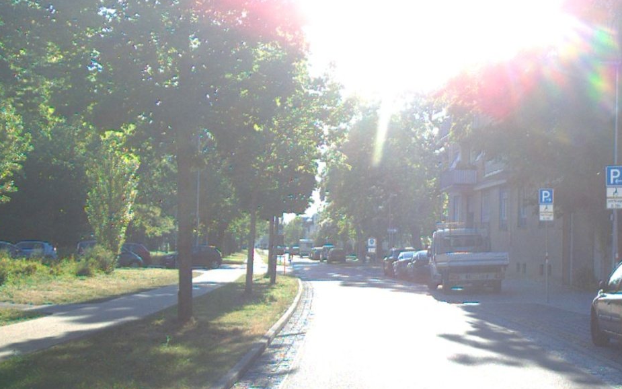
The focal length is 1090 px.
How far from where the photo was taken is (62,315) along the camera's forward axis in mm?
23456

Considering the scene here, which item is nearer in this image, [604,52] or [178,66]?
[178,66]

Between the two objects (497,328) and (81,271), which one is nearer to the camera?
(497,328)

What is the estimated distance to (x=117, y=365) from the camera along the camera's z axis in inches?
572

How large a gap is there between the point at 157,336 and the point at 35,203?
56647 mm

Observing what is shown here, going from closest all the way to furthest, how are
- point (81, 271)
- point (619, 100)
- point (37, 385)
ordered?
1. point (37, 385)
2. point (619, 100)
3. point (81, 271)

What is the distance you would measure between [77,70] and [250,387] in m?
6.74

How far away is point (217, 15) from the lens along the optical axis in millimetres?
16772

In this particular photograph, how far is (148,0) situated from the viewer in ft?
55.0

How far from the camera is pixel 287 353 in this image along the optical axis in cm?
1671

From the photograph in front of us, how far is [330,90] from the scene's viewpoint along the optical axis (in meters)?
28.1

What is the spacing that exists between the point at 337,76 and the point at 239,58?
31.2 ft

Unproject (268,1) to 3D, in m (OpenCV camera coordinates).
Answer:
(-0.65, -2.88, 17.35)

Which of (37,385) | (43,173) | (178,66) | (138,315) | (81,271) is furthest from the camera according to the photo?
(43,173)

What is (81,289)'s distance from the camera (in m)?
31.7

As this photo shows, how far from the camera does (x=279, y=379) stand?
13.8 m

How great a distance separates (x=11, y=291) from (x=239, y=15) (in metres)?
13.4

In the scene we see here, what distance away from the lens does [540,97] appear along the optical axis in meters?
35.9

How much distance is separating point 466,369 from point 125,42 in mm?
6753

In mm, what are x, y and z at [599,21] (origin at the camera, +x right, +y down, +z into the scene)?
(11548, -6640, 42986)

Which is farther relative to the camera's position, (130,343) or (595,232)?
(595,232)

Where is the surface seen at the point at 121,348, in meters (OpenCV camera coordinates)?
(-2.86, 2.22, 16.72)

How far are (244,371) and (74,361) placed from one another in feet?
8.36
